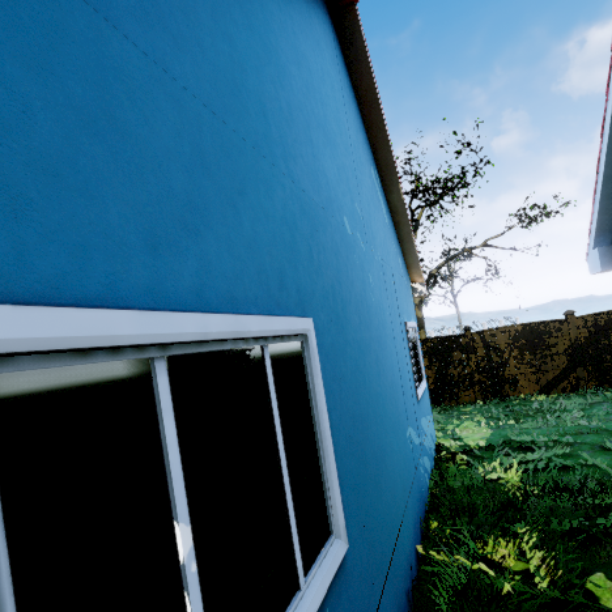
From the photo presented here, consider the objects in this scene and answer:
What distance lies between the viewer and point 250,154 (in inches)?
86.9

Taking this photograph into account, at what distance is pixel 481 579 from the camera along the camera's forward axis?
159 inches

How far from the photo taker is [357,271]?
4.23 m

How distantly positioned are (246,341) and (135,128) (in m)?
0.87

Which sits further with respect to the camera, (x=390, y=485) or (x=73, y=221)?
(x=390, y=485)

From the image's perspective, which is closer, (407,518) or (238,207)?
(238,207)

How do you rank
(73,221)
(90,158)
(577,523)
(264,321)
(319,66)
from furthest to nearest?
(577,523) → (319,66) → (264,321) → (90,158) → (73,221)

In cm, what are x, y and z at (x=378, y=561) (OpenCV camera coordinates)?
(56, 198, 308)

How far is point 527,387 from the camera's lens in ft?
42.9

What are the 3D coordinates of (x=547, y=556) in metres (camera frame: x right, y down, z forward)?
(2.62, 2.72, 4.24)

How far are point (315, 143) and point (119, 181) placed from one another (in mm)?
2534

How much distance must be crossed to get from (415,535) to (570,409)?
818 cm

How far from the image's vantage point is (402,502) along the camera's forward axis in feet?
14.2

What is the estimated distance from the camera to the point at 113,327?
1.09 metres

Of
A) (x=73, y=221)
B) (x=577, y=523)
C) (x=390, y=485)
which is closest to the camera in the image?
(x=73, y=221)

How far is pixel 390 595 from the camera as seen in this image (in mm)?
3220

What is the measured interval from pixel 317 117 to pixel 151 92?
2481mm

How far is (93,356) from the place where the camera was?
41.4 inches

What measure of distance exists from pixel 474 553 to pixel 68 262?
17.4 ft

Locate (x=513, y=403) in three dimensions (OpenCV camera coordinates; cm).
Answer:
(640, 303, 1246)

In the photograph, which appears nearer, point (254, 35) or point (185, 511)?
point (185, 511)

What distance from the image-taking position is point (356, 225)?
457 centimetres

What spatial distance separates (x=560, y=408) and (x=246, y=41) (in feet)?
39.0
